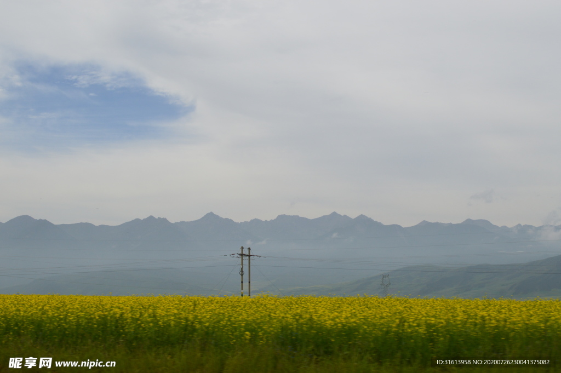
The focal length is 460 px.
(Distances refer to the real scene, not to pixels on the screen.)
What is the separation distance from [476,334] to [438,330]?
0.95 metres

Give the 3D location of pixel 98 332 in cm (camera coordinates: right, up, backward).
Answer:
(-551, -443, -1392)

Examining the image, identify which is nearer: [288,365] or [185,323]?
[288,365]

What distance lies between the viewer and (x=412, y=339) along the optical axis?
12.0 meters

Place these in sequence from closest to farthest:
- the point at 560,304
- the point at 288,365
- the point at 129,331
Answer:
the point at 288,365
the point at 129,331
the point at 560,304

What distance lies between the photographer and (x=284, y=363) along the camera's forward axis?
36.5 feet

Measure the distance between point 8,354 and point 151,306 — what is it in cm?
473

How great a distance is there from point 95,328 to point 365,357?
8.28 m

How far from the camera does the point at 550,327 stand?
12.3 m

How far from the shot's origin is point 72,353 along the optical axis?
12570 mm

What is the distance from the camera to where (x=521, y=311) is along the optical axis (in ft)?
48.0

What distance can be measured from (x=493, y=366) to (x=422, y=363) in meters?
1.63

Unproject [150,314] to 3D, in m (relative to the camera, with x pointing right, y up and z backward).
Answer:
(-4.15, -4.07, -14.64)

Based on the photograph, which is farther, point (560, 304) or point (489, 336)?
point (560, 304)

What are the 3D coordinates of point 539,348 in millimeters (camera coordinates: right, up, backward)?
(6532, -4083, -11562)

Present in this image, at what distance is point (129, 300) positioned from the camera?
18109 millimetres

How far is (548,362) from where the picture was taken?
10969 mm

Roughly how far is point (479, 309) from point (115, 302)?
42.4 feet

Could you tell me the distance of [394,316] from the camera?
1360 centimetres

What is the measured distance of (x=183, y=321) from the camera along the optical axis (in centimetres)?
1377

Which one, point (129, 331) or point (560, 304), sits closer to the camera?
point (129, 331)

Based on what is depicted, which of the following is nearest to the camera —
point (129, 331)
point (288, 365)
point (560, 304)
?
point (288, 365)

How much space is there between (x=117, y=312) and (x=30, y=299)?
21.8 feet
